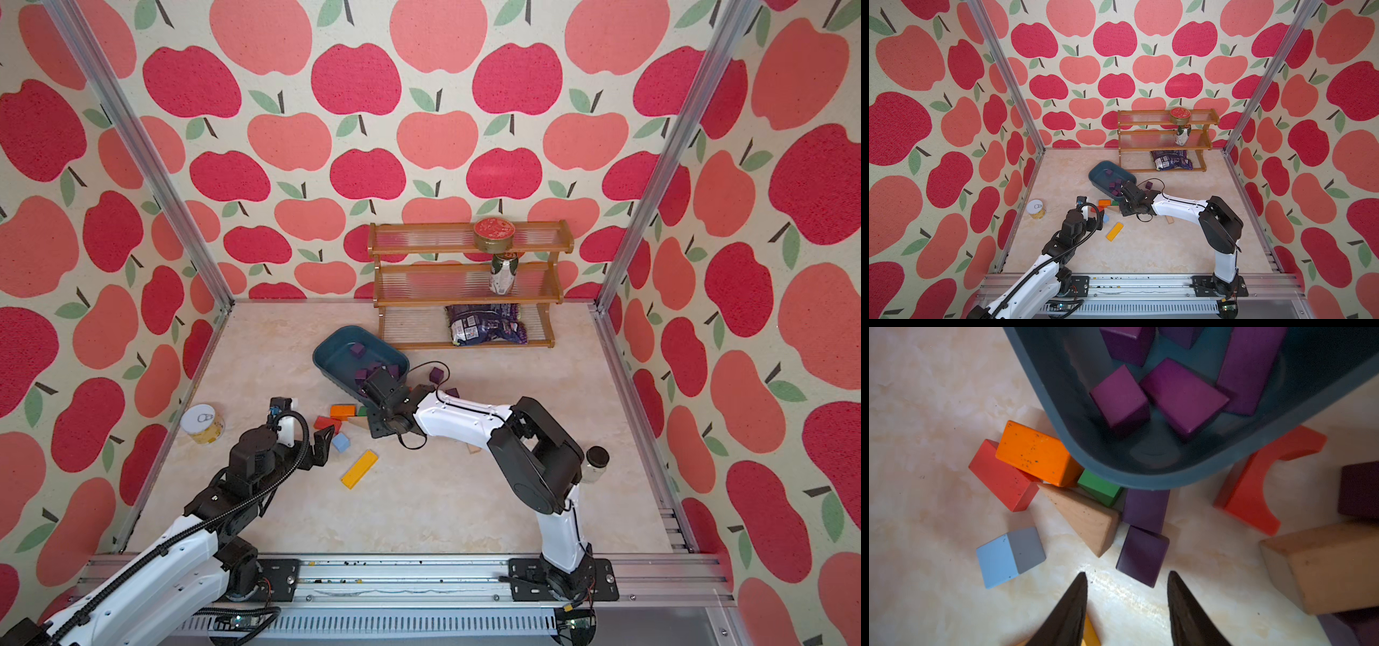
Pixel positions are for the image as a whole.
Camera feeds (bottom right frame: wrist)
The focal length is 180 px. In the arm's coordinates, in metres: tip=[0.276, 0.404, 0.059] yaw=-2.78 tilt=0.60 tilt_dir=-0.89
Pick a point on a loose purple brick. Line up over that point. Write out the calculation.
Loose purple brick: pixel (1142, 556)
Going straight down, the gripper lands at: (1134, 564)
Offset right in the image ≈ 0.005 m
Offset up in the image ≈ 0.005 m
Image right, in the arm's axes = (cos(yaw), sin(yaw)) = (cos(-2.78), sin(-2.78)) = (-0.935, -0.354)
Image up, in the arm's axes = (-sin(yaw), cos(yaw)) = (0.354, -0.935)
Move = offset right × image right + offset up × image up = 0.005 × (-0.935, -0.354) + 0.005 × (0.354, -0.935) = (-0.003, -0.006) m
New position = tip + move = (0.276, 0.404) + (-0.003, -0.006) = (0.273, 0.398) m
Distance to move = √((-0.003)² + (-0.006)²) = 0.007 m
Lined up to begin with (within 0.02 m)? 0.007 < 0.02, so yes
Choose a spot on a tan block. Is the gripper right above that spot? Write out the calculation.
Tan block: pixel (1324, 564)
Going straight down, the gripper lands at: (1134, 564)
Offset right in the image ≈ 0.100 m
Offset up in the image ≈ 0.012 m
Image right, in the arm's axes = (cos(yaw), sin(yaw)) = (cos(-2.78), sin(-2.78)) = (-0.935, -0.354)
Image up, in the arm's axes = (-sin(yaw), cos(yaw)) = (0.354, -0.935)
Move = offset right × image right + offset up × image up = 0.100 × (-0.935, -0.354) + 0.012 × (0.354, -0.935) = (-0.089, -0.047) m
New position = tip + move = (0.276, 0.404) + (-0.089, -0.047) = (0.187, 0.357) m
Distance to move = √((-0.089)² + (-0.047)²) = 0.101 m
Lined up (within 0.02 m)? 0.101 ≥ 0.02, so no
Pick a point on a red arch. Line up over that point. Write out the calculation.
Red arch: pixel (1256, 481)
Going straight down, the gripper lands at: (1134, 564)
Offset right in the image ≈ 0.071 m
Offset up in the image ≈ 0.051 m
Image right, in the arm's axes = (cos(yaw), sin(yaw)) = (cos(-2.78), sin(-2.78)) = (-0.935, -0.354)
Image up, in the arm's axes = (-sin(yaw), cos(yaw)) = (0.354, -0.935)
Move = offset right × image right + offset up × image up = 0.071 × (-0.935, -0.354) + 0.051 × (0.354, -0.935) = (-0.048, -0.073) m
New position = tip + move = (0.276, 0.404) + (-0.048, -0.073) = (0.228, 0.331) m
Distance to move = √((-0.048)² + (-0.073)²) = 0.087 m
Lined up to begin with (within 0.02 m)? 0.087 ≥ 0.02, so no
